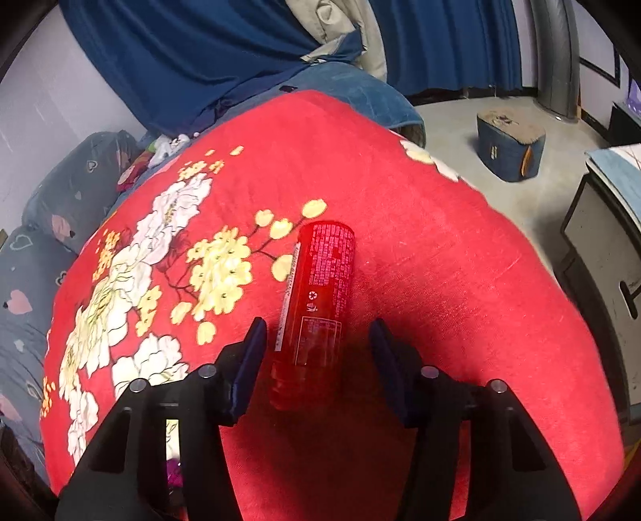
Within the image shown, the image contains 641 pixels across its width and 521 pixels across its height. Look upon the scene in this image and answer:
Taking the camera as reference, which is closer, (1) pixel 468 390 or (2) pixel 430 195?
(1) pixel 468 390

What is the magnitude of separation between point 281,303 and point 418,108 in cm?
174.7

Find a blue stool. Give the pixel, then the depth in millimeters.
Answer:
[511,148], 663 millimeters

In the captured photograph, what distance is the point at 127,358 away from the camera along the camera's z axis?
15.7cm

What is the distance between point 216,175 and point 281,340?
239 mm

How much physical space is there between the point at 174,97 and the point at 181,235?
1316mm

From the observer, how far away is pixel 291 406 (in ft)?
0.306

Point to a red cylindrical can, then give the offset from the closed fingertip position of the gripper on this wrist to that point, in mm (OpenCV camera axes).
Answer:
(320, 289), offset (0, -25, -17)

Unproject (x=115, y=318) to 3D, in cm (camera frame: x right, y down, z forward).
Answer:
(-20.6, 5.6, 18.1)

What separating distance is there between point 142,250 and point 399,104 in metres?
0.729

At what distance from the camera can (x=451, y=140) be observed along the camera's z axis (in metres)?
1.052

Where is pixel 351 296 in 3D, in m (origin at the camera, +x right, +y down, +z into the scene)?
(0.017, 0.017, 0.128)

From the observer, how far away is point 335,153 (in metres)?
0.204

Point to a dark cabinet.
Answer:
(601, 256)

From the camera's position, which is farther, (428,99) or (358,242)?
(428,99)

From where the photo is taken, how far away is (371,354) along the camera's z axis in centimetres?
10.9

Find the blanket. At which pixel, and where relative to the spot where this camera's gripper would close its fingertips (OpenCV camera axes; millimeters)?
[421, 249], offset (55, -44, -3)

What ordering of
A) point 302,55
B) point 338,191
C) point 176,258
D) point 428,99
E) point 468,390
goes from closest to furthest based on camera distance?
point 468,390 < point 338,191 < point 176,258 < point 302,55 < point 428,99

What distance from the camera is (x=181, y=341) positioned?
153mm

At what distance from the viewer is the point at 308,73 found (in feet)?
2.827

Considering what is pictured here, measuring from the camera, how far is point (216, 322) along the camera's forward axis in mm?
150
